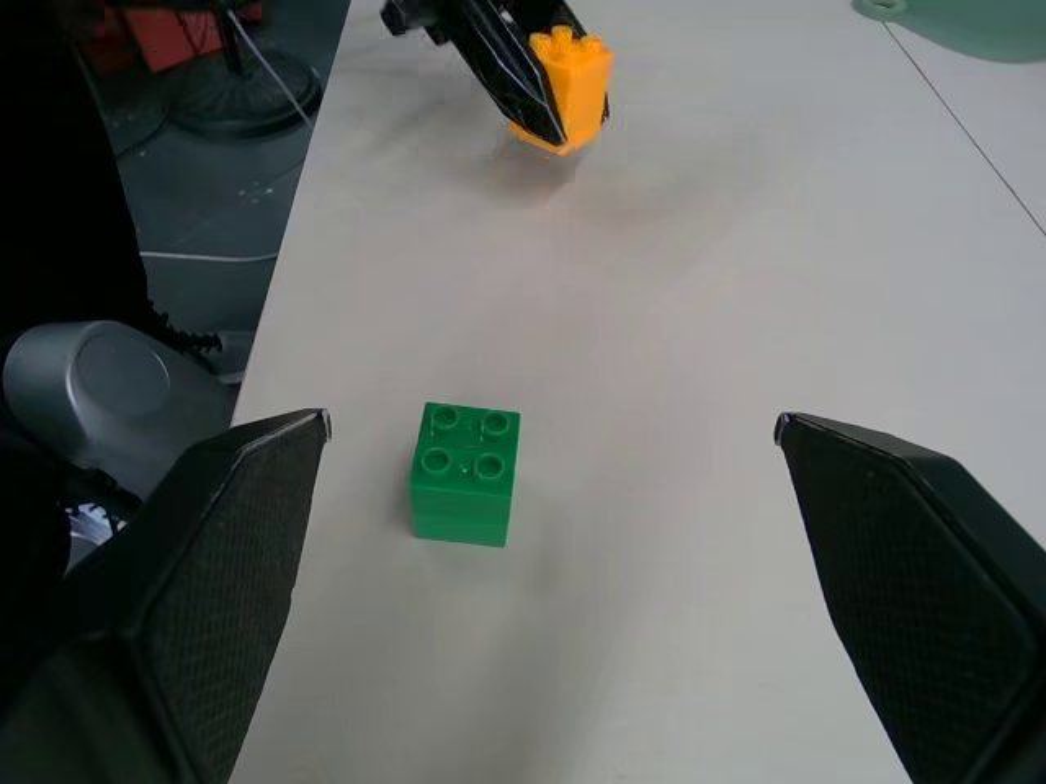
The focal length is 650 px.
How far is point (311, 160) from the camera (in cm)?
33.2
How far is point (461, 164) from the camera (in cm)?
33.8
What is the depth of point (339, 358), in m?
0.253
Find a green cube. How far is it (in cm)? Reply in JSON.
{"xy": [463, 472], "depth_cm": 18.5}
